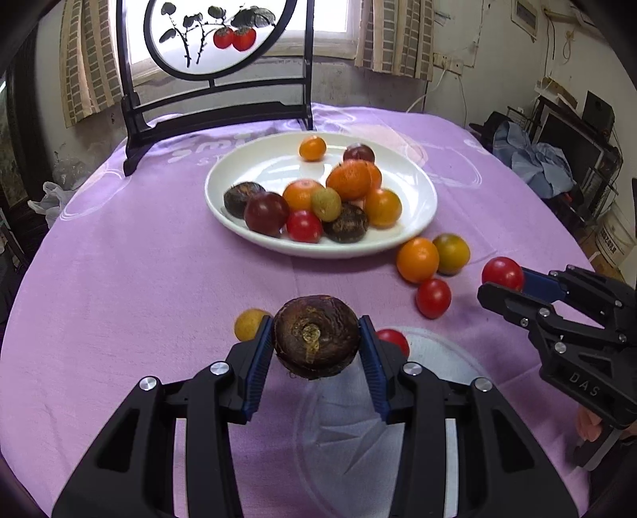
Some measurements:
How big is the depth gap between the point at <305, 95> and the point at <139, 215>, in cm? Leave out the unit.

11.7

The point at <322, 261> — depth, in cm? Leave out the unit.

21.1

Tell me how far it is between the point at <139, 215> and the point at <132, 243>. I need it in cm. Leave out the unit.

4.9

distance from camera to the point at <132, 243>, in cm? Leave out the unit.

21.4

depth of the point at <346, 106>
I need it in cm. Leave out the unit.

93.9

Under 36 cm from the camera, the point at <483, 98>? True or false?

False

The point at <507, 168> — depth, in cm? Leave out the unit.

39.2

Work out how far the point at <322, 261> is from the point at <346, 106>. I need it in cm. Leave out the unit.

101.8

